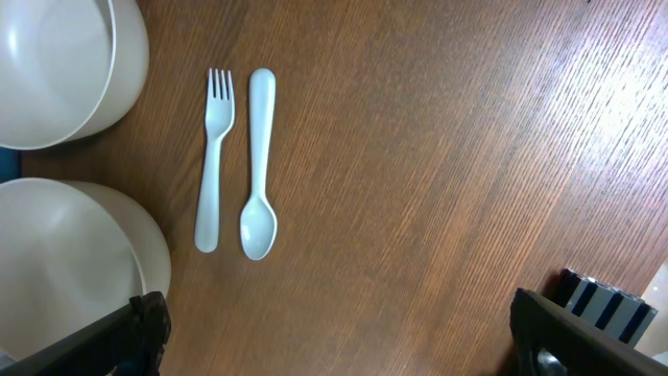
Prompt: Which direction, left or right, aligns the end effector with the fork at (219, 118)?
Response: Left.

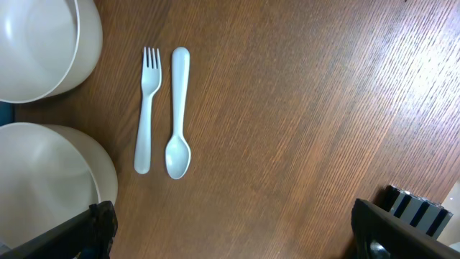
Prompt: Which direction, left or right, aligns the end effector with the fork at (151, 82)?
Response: Left.

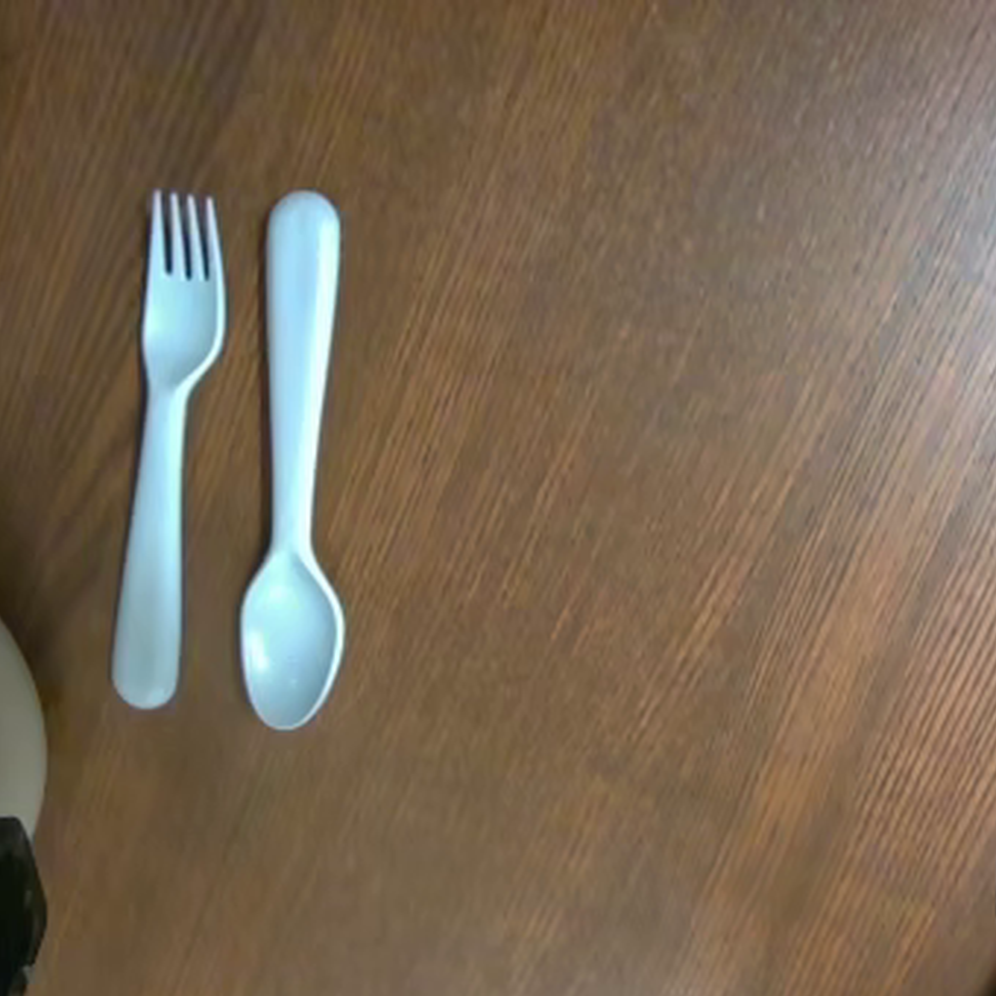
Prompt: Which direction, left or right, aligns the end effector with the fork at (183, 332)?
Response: Left.

